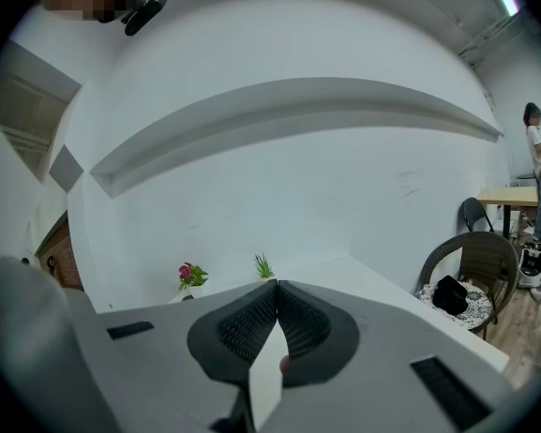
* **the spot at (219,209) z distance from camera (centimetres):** 58.5
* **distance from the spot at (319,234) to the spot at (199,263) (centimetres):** 55.2
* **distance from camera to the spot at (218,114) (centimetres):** 51.0
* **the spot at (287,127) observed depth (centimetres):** 55.8
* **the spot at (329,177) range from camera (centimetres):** 56.5
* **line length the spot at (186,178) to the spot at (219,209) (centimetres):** 22.1
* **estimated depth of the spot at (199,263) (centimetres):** 60.3
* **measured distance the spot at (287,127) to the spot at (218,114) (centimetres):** 30.6
